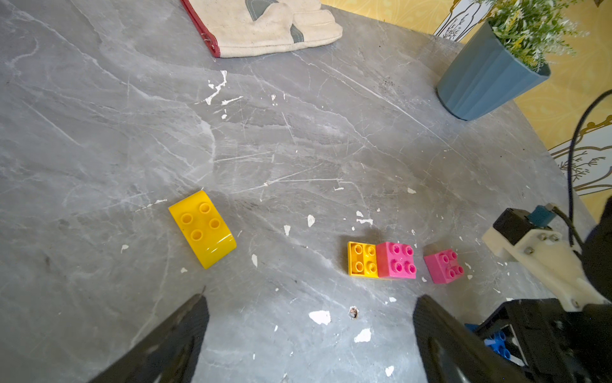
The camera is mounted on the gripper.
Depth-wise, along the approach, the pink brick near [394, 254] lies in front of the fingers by 0.101 m.
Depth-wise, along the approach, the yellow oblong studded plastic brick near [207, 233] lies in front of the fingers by 0.085 m.
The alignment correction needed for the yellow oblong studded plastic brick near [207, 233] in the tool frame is 0.086 m to the left and 0.030 m down.
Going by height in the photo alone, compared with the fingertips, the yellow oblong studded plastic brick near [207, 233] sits higher.
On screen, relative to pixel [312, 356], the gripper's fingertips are higher.
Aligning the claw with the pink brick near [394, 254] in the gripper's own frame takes 0.087 m to the right and 0.068 m down.
